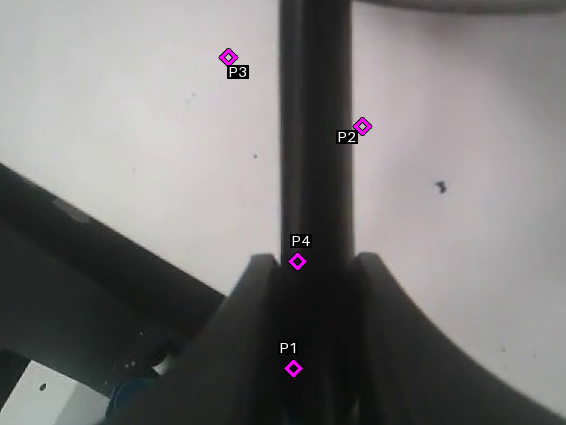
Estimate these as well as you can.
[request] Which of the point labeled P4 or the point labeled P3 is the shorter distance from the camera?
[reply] the point labeled P4
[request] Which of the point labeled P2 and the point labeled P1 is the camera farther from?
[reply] the point labeled P2
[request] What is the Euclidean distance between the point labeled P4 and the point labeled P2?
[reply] 2 inches
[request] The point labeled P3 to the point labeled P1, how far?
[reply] 3 inches
